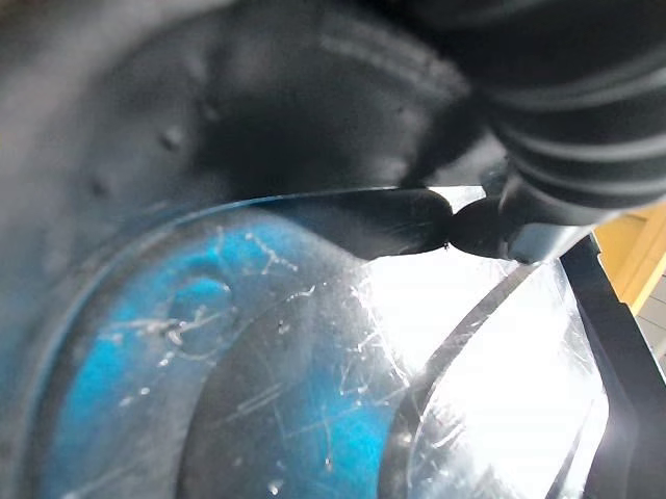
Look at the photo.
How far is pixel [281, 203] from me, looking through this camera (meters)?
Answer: 0.079 meters
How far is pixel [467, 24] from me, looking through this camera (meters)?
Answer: 0.043 meters
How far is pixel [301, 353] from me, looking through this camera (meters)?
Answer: 0.081 meters
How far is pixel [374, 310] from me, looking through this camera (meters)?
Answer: 0.091 meters
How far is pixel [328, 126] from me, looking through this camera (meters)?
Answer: 0.065 meters
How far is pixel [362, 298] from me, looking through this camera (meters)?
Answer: 0.089 meters
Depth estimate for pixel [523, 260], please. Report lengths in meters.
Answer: 0.082 meters
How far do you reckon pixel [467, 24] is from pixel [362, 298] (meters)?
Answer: 0.064 meters
